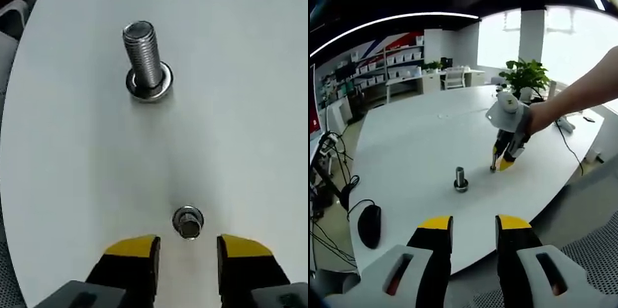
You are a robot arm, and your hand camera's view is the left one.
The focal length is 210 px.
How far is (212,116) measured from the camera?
159 millimetres

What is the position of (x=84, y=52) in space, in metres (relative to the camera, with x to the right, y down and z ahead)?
(-0.076, -0.106, 0.192)

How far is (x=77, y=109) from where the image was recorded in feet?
0.577

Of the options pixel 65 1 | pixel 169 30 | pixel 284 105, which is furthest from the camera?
pixel 65 1

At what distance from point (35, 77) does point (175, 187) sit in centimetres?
19.0

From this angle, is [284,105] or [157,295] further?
[284,105]

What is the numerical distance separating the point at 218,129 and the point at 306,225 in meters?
0.111

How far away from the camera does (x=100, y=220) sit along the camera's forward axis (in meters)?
0.151

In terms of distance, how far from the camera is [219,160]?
0.495ft

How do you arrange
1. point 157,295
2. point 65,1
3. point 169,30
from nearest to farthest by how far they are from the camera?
point 157,295 < point 169,30 < point 65,1

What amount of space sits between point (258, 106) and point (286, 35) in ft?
0.371

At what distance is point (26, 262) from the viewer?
0.492 ft

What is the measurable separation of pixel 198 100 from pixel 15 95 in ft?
0.659

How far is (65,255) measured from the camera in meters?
0.148

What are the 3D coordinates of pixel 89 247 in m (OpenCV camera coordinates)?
(-0.052, 0.073, 0.148)

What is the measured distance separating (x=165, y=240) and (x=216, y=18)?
0.223 metres

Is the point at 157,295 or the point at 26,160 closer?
the point at 157,295

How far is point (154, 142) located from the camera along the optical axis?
6.30 inches

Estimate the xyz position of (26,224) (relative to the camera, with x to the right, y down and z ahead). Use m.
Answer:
(-0.119, 0.065, 0.158)

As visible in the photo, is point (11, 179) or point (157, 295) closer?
point (157, 295)

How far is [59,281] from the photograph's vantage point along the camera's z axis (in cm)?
14.3

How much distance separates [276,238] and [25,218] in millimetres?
215

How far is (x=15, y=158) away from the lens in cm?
17.4
